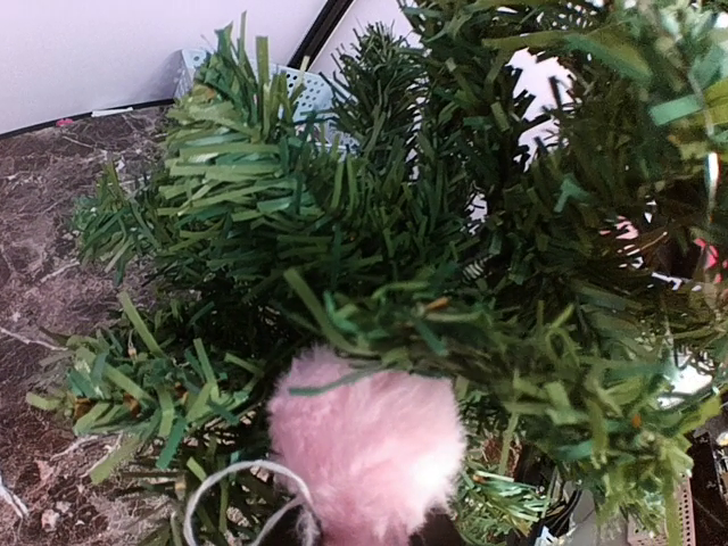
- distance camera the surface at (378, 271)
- ~4.6 in.
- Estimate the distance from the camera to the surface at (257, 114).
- ~3.1 in.
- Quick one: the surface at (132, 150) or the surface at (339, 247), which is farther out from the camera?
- The surface at (132, 150).
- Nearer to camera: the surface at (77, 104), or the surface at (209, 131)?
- The surface at (209, 131).
